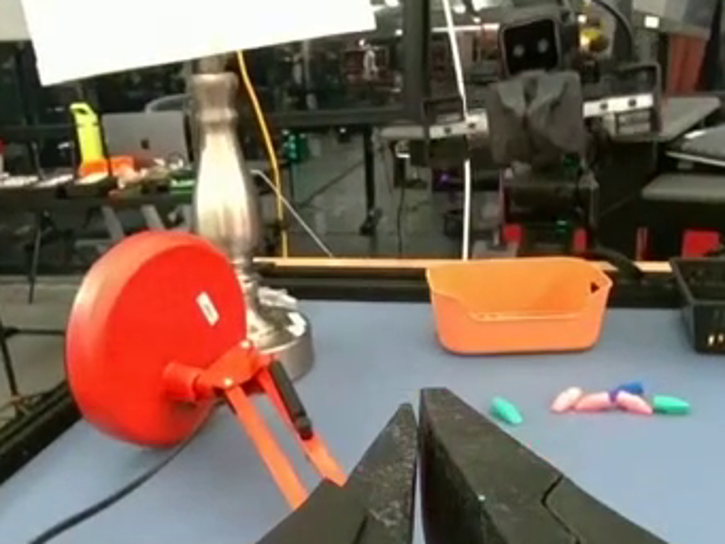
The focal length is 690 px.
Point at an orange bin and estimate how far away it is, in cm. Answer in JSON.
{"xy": [509, 285], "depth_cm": 67.1}
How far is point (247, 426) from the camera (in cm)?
40.3
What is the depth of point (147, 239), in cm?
44.5
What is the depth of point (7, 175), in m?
2.401
